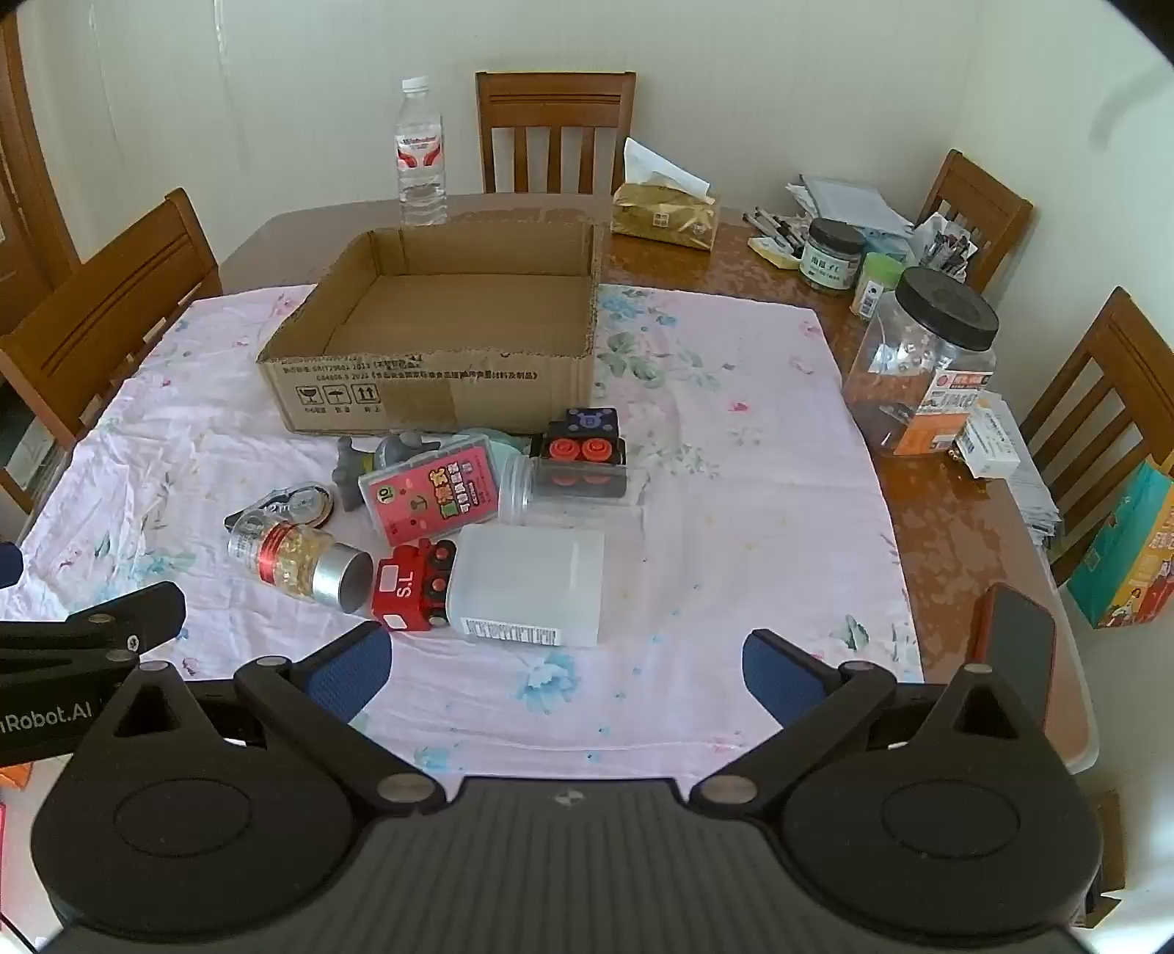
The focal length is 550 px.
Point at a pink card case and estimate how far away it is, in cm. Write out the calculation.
Position in the image: (434, 495)
Edge pixels: (372, 518), (495, 470)
Size in the image = sqrt((495 - 372)**2 + (518 - 470)**2) = 132 px
Physical size ~ 8.6 cm
Distance from the camera = focal length * physical size / size in the image = 550 * 8.6 / 132 = 35.8 cm
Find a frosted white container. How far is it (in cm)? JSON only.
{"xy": [531, 583], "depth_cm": 29.8}
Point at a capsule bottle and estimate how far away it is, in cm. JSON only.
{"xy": [301, 559], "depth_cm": 29.7}
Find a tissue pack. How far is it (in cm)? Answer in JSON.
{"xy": [664, 209], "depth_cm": 60.4}
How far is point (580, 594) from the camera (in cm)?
29.6
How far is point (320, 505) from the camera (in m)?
0.362
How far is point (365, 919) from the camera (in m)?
0.034
